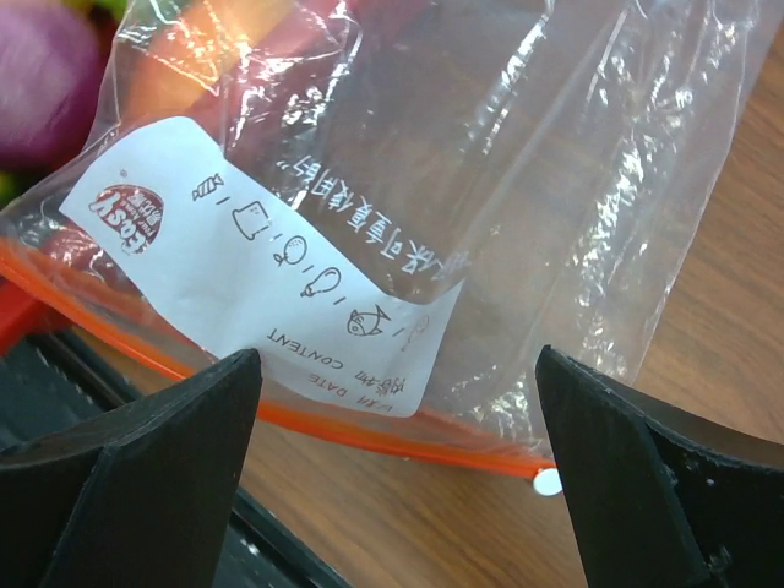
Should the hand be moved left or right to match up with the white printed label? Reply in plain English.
Measured against the claw, the white printed label lies left.
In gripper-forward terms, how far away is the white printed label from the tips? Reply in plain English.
The white printed label lies ahead of the gripper tips, along the gripper axis, by 1.8 centimeters.
